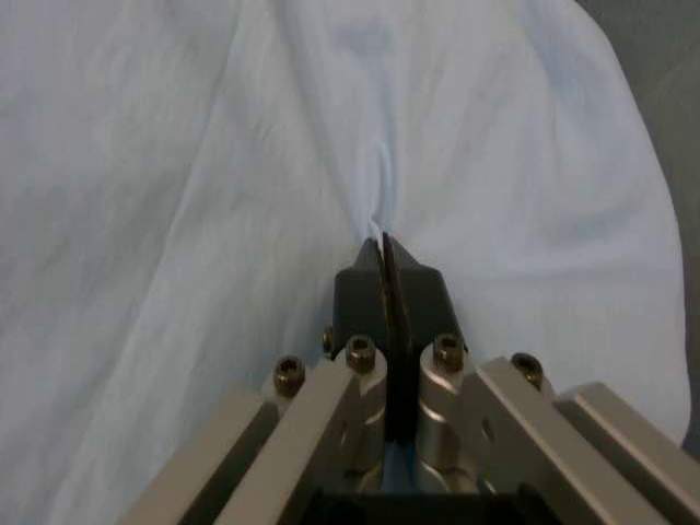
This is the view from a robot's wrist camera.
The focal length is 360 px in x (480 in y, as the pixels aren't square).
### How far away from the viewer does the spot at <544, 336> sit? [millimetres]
151 mm

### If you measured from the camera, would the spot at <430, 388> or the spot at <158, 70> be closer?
the spot at <430, 388>

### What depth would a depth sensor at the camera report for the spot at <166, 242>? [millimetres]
152 mm

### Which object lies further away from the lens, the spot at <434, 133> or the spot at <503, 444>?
the spot at <434, 133>

